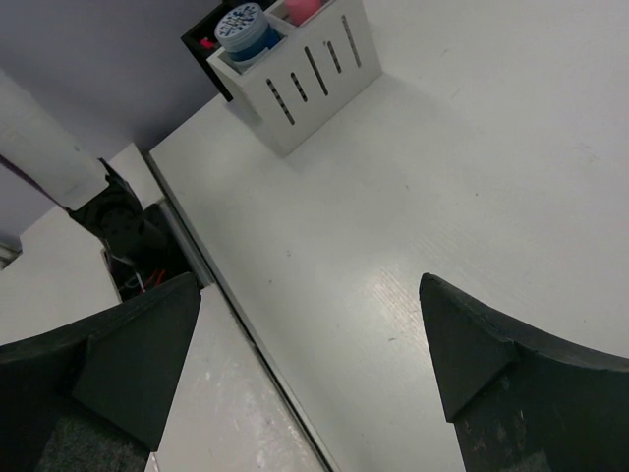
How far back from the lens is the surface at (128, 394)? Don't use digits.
Four inches
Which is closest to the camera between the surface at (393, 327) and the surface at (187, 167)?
The surface at (393, 327)
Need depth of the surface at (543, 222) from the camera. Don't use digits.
Fifteen inches
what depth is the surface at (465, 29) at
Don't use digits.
Twenty-one inches
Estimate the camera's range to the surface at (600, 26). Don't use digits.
Eighteen inches
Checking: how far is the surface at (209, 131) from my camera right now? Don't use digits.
Twenty-six inches
